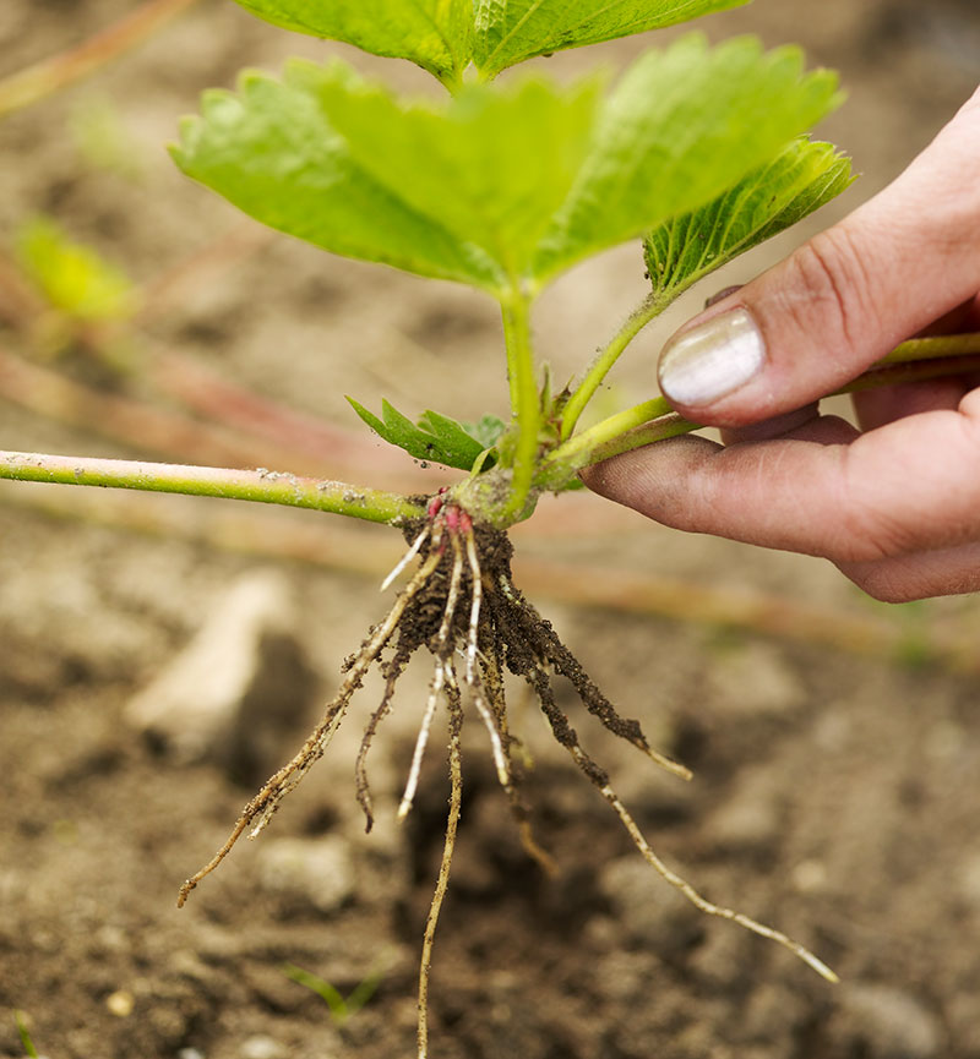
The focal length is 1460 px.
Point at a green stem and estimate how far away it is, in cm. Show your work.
Position in the image: (521, 397)
Edges: (516, 289), (516, 514)
Apparent size = 514 − 289 = 225 px
Actual size ≈ 2.6 cm
Distance = focal length × actual size ÷ apparent size = 1460 × 2.6 ÷ 225 = 16.9 cm
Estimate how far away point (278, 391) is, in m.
0.38
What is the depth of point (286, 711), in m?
0.28
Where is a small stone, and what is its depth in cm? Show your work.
Position in the image: (230, 683)
Edges: (181, 762), (289, 588)
Apparent size = √((289 − 181)² + (762 − 588)²) = 205 px
Actual size ≈ 3.9 cm
Distance = focal length × actual size ÷ apparent size = 1460 × 3.9 ÷ 205 = 27.8 cm
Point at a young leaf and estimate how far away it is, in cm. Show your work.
Position in the image: (316, 178)
Edges: (203, 104), (495, 290)
Apparent size = √((495 − 203)² + (290 − 104)²) = 346 px
Actual size ≈ 3.5 cm
Distance = focal length × actual size ÷ apparent size = 1460 × 3.5 ÷ 346 = 14.8 cm
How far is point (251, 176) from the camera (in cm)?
14.9
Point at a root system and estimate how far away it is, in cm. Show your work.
Position in the image: (472, 673)
Edges: (388, 580), (825, 977)
Apparent size = √((825 − 388)² + (977 − 580)²) = 590 px
Actual size ≈ 7.6 cm
Distance = focal length × actual size ÷ apparent size = 1460 × 7.6 ÷ 590 = 18.8 cm
